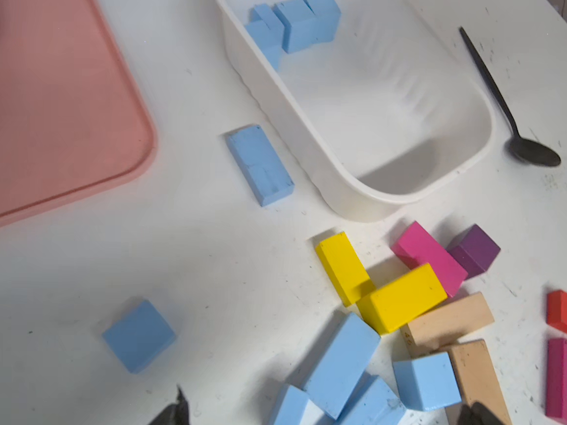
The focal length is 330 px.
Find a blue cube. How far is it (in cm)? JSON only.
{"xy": [428, 385], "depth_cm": 21.7}
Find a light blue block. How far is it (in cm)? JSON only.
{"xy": [330, 385], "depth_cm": 21.7}
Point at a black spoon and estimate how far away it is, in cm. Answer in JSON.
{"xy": [532, 152], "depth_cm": 34.9}
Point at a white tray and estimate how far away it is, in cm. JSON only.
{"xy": [382, 115], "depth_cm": 33.3}
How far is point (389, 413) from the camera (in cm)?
22.0
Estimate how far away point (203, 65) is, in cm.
30.2
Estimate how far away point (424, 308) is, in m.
0.239
